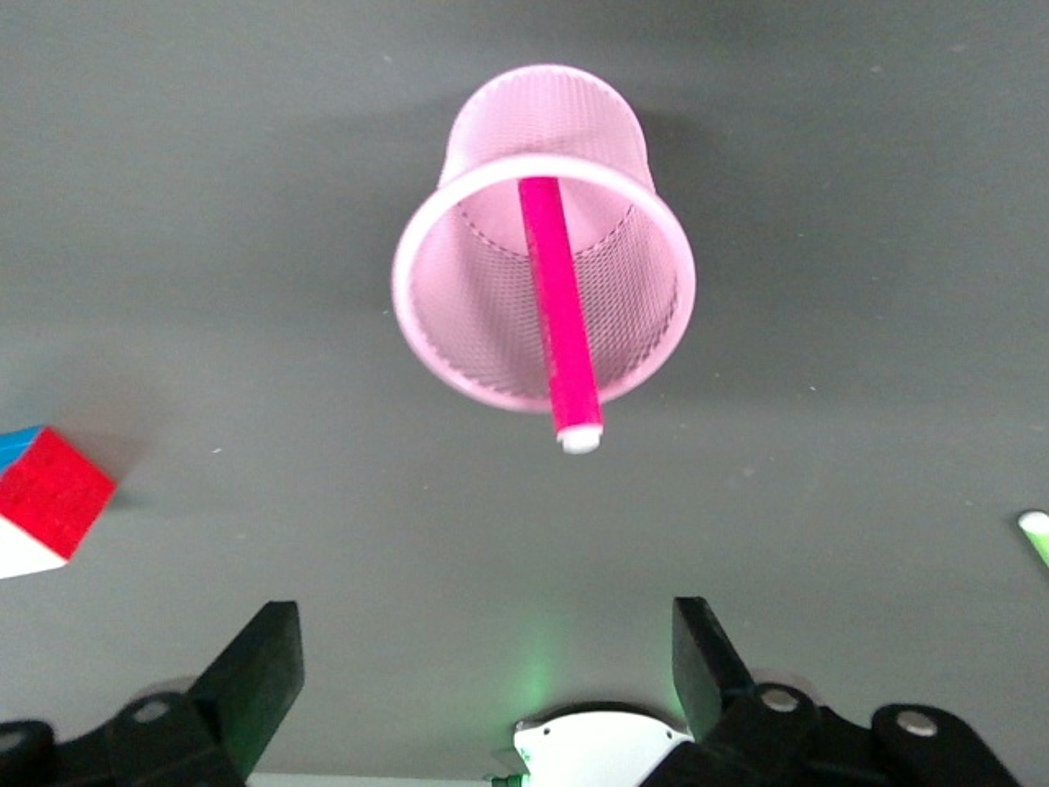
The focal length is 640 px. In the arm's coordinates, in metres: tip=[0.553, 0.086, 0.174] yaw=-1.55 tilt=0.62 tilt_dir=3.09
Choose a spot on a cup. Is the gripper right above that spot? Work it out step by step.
Cup: at (467, 304)
Where the gripper would land: (522, 288)
Error right in the picture ≈ -0.016 m
Error up in the picture ≈ 0.029 m, ignoring height (the point only appears below the landing spot because of the viewpoint)
Picture right, in the arm's axes = (cos(yaw), sin(yaw)) = (cos(-1.55), sin(-1.55)) = (0.021, -1.000)
Picture up, in the arm's axes = (-sin(yaw), cos(yaw)) = (1.000, 0.021)
Move = error right · picture right + error up · picture up = -0.016 · (0.021, -1.000) + 0.029 · (1.000, 0.021) = (0.029, 0.017) m
Goal = tip + move = (0.553, 0.086) + (0.029, 0.017) = (0.582, 0.103) m
Length of the move = √(0.029² + 0.017²) = 0.034 m
Lined up (within 0.02 m)? 0.034 ≥ 0.02, so no
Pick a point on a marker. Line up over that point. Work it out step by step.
Marker: at (556, 304)
Where the gripper would land: (522, 288)
Error right in the picture ≈ 0.016 m
Error up in the picture ≈ 0.045 m, ignoring height (the point only appears below the landing spot because of the viewpoint)
Picture right, in the arm's axes = (cos(yaw), sin(yaw)) = (cos(-1.55), sin(-1.55)) = (0.021, -1.000)
Picture up, in the arm's axes = (-sin(yaw), cos(yaw)) = (1.000, 0.021)
Move = error right · picture right + error up · picture up = 0.016 · (0.021, -1.000) + 0.045 · (1.000, 0.021) = (0.045, -0.015) m
Goal = tip + move = (0.553, 0.086) + (0.045, -0.015) = (0.598, 0.071) m
Length of the move = √(0.045² + (-0.015)²) = 0.047 m
Lined up before the move (within 0.02 m)? 0.047 ≥ 0.02, so no
